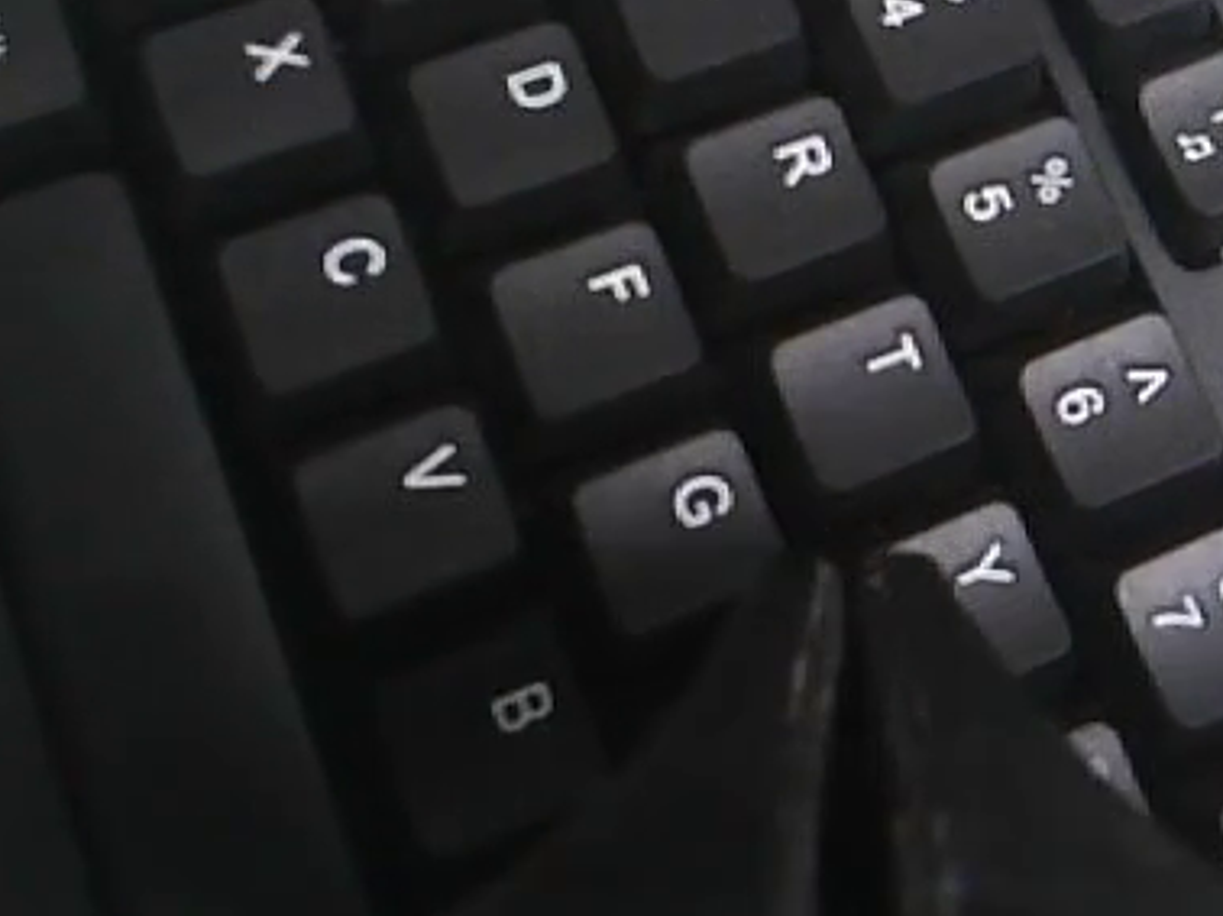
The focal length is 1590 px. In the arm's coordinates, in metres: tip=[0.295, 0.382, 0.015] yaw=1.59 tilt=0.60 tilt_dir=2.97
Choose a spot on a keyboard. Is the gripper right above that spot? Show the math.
Keyboard: at (496, 118)
Spot straight below the gripper: (840, 757)
Offset right in the image ~ -0.029 m
Offset up in the image ~ 0.051 m
Image right, in the arm's axes = (cos(yaw), sin(yaw)) = (cos(1.59), sin(1.59)) = (-0.019, 1.000)
Image up, in the arm's axes = (-sin(yaw), cos(yaw)) = (-1.000, -0.019)
Move = offset right * image right + offset up * image up = -0.029 * (-0.019, 1.000) + 0.051 * (-1.000, -0.019) = (-0.050, -0.030) m
Target = tip + move = (0.295, 0.382) + (-0.050, -0.030) = (0.245, 0.352) m
Distance to move = sqrt((-0.050)**2 + (-0.030)**2) = 0.058 m
Lined up (within 0.02 m)? 0.058 >= 0.02, so no
